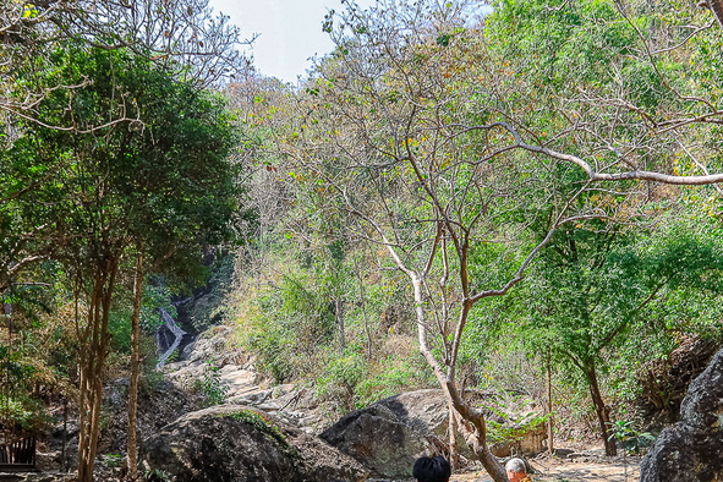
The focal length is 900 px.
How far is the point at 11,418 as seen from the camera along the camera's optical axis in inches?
815

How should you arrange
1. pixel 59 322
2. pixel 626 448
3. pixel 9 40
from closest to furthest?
pixel 9 40 < pixel 626 448 < pixel 59 322

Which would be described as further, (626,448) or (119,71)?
(626,448)

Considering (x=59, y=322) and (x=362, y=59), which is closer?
(x=362, y=59)

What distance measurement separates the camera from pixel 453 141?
46.4ft

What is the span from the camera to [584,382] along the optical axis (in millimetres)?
20475

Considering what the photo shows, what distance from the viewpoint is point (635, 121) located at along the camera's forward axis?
40.7 feet

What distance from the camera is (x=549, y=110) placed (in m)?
13.8

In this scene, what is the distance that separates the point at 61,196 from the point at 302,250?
17189 millimetres

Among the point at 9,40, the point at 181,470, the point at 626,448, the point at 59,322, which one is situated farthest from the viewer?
the point at 59,322

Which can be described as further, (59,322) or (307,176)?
(59,322)

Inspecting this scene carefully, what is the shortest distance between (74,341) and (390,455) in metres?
8.25

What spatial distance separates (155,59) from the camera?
14.0 metres

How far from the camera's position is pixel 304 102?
15693mm

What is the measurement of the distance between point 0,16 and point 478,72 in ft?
23.9

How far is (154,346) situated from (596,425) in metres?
13.7

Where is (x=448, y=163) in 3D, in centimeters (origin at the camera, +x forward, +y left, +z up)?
(1296, -118, 103)

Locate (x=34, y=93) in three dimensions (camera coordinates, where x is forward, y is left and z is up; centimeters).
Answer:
(1313, 473, 209)

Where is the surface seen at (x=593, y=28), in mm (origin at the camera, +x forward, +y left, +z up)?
(18096, -4309, 3882)

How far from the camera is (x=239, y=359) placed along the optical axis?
3758cm

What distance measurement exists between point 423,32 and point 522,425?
1065cm

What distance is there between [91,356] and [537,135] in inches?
344

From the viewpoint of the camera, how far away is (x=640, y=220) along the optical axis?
59.7 feet
